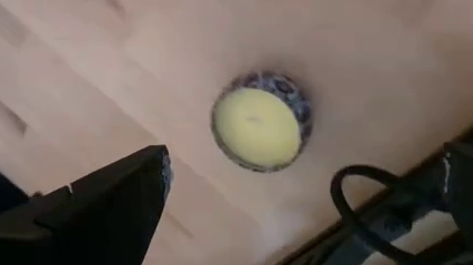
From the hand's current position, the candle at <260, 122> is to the left.
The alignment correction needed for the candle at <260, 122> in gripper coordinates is 1.5 cm to the left and 3.6 cm down.
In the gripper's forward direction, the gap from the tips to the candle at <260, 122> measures 10.0 cm.
